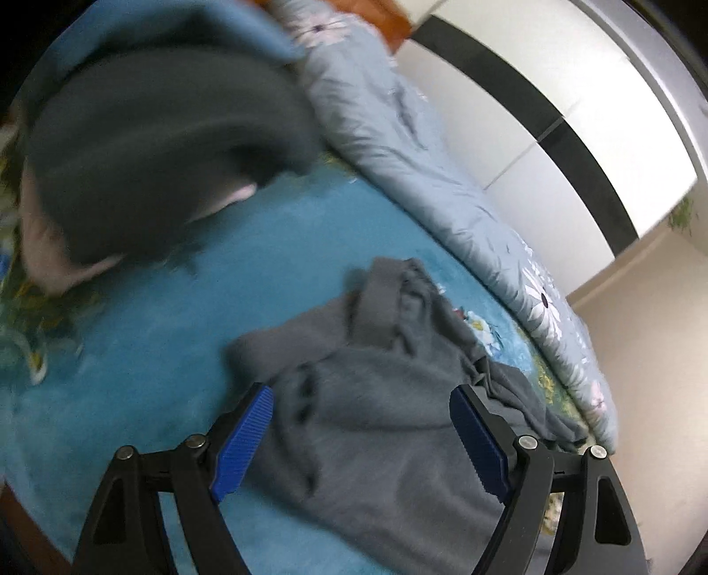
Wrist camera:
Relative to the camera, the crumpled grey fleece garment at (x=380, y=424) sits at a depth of 189 millimetres.
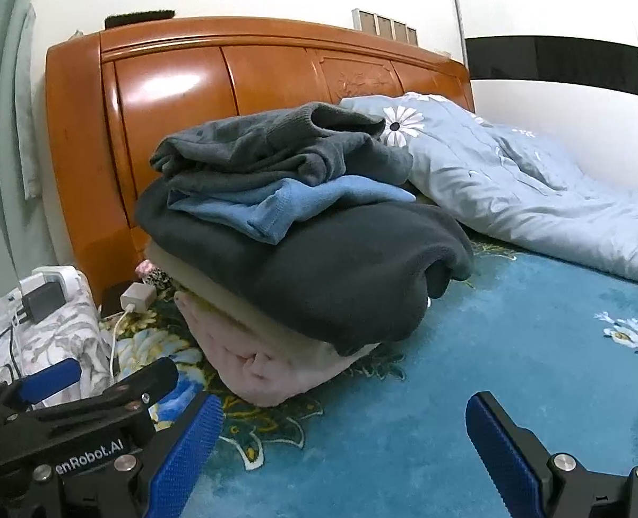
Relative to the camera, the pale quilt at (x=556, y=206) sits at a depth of 568 millimetres.
